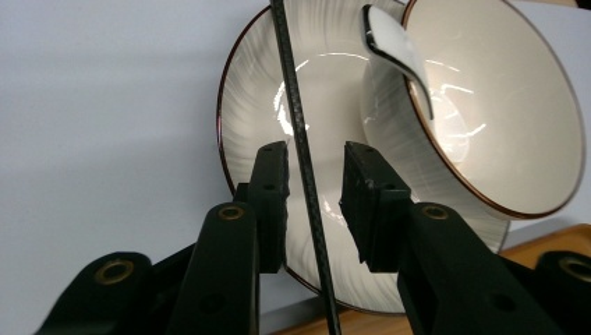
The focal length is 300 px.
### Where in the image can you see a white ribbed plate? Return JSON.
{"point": [244, 84]}

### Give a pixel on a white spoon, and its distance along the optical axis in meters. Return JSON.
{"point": [395, 48], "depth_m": 0.09}

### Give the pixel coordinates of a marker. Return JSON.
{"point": null}

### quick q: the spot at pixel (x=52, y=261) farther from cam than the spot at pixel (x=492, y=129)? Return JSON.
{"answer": false}

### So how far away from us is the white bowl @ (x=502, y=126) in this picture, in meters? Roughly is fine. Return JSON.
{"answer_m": 0.17}

